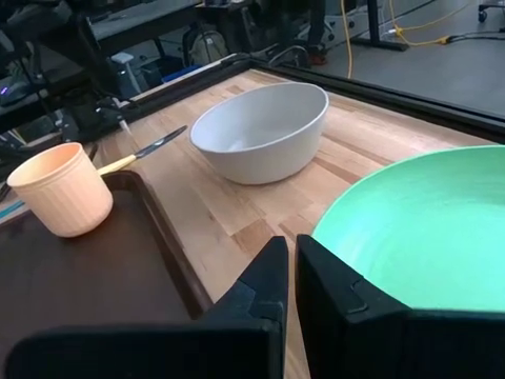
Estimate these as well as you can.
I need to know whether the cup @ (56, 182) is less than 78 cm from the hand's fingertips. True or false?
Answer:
True
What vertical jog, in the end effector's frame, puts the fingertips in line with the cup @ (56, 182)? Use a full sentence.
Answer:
The TCP, moving up or down in the tool frame to center on the cup @ (56, 182), needs to go 6.5 cm down.
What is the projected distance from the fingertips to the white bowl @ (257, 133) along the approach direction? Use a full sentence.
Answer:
Along the gripper's pointing direction, the white bowl @ (257, 133) lies ahead of the fingertips by 38.6 cm.
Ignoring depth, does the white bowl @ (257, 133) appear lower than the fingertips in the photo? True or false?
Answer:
False.
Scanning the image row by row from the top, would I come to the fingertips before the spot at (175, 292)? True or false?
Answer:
True.
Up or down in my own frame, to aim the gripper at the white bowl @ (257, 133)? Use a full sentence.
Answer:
To aim directly at the white bowl @ (257, 133), the end effector must shift, in its own frame, down.
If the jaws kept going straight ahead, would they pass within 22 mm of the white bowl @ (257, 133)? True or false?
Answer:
False
